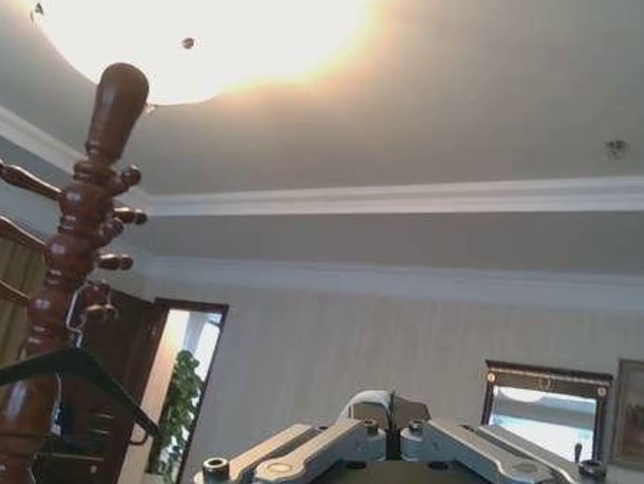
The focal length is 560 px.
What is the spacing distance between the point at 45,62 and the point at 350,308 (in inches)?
97.53

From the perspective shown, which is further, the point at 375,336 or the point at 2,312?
the point at 2,312

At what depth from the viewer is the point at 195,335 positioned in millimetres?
5106

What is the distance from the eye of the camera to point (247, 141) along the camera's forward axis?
3074mm

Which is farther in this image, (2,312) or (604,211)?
(2,312)

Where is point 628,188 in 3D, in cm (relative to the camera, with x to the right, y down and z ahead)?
(139.3, -24.2, 248.2)

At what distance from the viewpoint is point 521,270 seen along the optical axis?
3555mm

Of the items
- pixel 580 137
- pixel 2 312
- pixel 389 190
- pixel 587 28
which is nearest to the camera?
pixel 587 28

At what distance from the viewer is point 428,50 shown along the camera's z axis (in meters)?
2.039

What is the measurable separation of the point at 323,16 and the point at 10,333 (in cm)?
416.9

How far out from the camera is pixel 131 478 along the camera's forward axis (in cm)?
515.8

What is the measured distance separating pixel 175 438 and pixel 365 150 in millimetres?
4223

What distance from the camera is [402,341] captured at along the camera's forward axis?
3874 mm

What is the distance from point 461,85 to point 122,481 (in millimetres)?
4627

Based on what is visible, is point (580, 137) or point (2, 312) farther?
point (2, 312)

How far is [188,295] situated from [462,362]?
2.671 m

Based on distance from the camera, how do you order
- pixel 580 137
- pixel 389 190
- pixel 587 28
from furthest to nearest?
pixel 389 190 > pixel 580 137 > pixel 587 28

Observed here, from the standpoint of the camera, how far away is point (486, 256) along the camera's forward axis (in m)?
3.448

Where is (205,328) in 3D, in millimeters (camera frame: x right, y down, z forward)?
(-1021, 767, 4989)

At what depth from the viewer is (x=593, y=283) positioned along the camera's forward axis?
3.352m

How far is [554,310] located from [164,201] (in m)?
2.814

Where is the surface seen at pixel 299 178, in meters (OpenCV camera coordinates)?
(-0.131, -0.366, 3.364)

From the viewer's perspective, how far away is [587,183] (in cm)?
259.4
